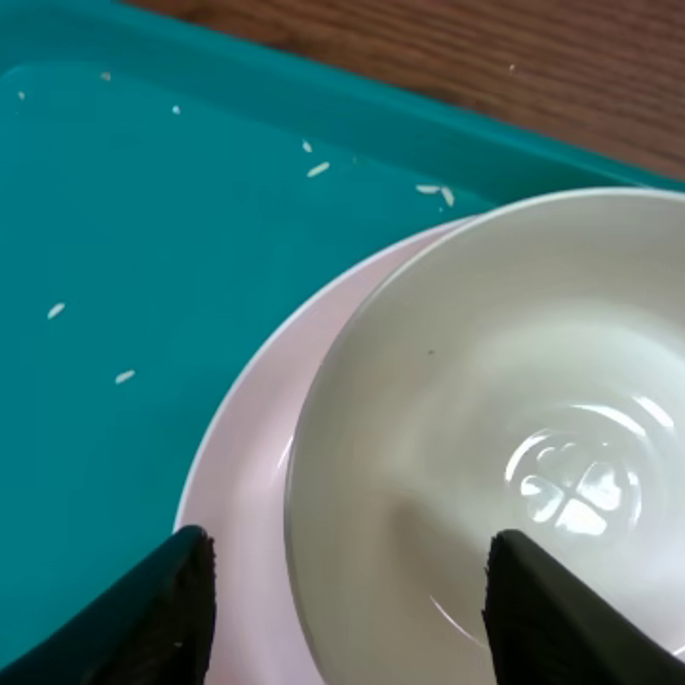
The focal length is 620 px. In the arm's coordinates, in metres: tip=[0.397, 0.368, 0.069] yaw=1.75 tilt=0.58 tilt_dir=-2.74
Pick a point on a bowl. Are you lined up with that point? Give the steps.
Bowl: at (626, 381)
Spot straight below the gripper: (372, 528)
Error right in the picture: about 0.057 m
Error up in the picture: about 0.031 m
Picture right, in the arm's axes = (cos(yaw), sin(yaw)) = (cos(1.75), sin(1.75)) = (-0.178, 0.984)
Picture up, in the arm's axes = (-sin(yaw), cos(yaw)) = (-0.984, -0.178)
Move = error right * picture right + error up * picture up = 0.057 * (-0.178, 0.984) + 0.031 * (-0.984, -0.178) = (-0.041, 0.051) m
Goal = tip + move = (0.397, 0.368) + (-0.041, 0.051) = (0.356, 0.419) m
Distance to move = sqrt((-0.041)^2 + 0.051^2) = 0.065 m
Lined up (within 0.02 m)? 0.065 >= 0.02, so no
